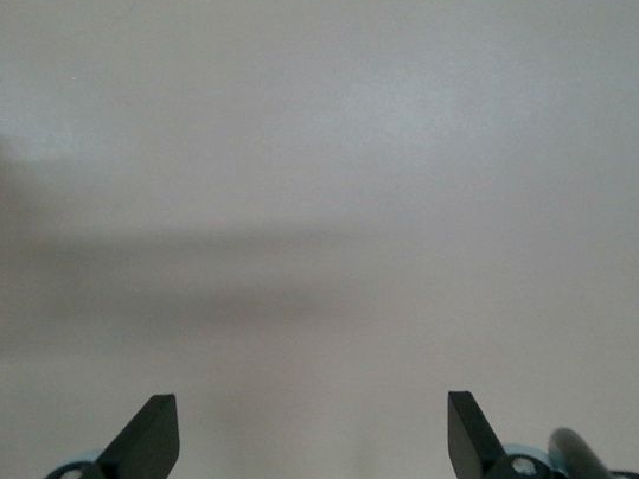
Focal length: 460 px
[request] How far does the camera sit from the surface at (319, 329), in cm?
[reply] 64.4 cm
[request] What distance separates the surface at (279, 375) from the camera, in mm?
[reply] 659 mm
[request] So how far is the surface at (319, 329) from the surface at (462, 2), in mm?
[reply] 468 mm
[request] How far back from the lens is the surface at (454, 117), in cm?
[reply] 58.8 cm
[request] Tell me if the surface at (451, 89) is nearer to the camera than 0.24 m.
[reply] No
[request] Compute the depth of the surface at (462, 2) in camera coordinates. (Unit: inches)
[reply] 22.2 in
